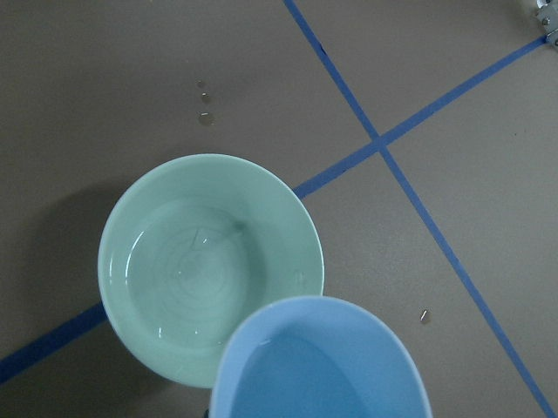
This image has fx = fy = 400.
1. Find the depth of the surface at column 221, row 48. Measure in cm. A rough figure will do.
30
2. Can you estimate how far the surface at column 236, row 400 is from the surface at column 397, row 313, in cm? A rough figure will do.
19
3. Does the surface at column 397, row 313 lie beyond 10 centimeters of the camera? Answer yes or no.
Yes
